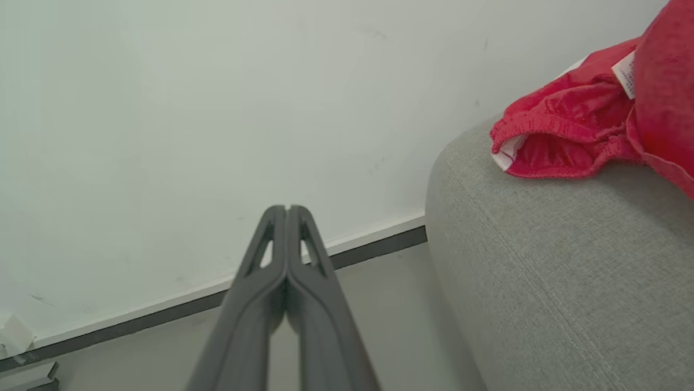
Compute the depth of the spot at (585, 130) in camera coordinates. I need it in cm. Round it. 31 cm
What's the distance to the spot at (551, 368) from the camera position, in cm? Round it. 26 cm
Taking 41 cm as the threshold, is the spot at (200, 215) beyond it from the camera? Yes
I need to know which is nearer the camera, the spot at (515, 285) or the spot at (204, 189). The spot at (515, 285)
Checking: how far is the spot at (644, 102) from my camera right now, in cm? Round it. 25 cm
